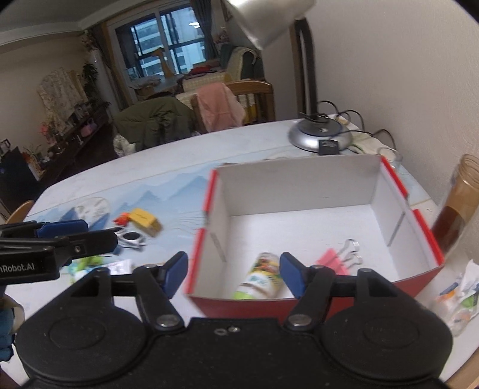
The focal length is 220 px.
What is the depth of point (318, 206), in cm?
38.2
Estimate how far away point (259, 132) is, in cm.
64.6
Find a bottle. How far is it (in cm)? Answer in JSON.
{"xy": [262, 282], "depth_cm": 26.0}
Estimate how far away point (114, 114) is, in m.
3.986
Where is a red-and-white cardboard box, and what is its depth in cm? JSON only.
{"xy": [301, 207], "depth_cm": 38.5}
